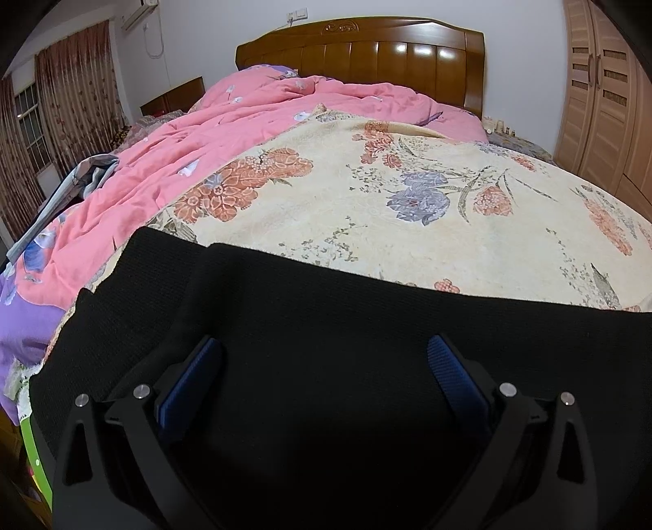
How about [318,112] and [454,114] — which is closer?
[318,112]

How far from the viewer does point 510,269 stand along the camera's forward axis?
144 millimetres

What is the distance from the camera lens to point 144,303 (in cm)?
10.4

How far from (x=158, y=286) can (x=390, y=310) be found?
0.378 feet

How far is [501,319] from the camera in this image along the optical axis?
100 mm

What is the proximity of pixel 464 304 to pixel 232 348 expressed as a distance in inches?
4.28

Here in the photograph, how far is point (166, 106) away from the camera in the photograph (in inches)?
80.88

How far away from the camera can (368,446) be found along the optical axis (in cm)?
7.5

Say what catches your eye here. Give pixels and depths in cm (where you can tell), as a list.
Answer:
- wooden headboard (367, 53)
- floral cream bedspread (408, 204): 21.3 cm
- rumpled pink quilt (204, 143): 56.1 cm
- wooden wardrobe (603, 102)

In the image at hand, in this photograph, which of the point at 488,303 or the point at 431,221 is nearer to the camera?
the point at 488,303

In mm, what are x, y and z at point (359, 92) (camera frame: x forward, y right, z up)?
(990, 164, 849)

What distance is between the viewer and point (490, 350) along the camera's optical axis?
9.4cm

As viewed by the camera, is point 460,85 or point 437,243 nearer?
point 437,243

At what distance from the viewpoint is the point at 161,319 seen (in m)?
0.102

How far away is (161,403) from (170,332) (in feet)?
0.159

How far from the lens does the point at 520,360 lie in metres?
0.088

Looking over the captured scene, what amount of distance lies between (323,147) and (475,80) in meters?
1.463

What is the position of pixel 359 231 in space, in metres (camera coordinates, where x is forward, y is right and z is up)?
(0.182, 0.025, 0.028)
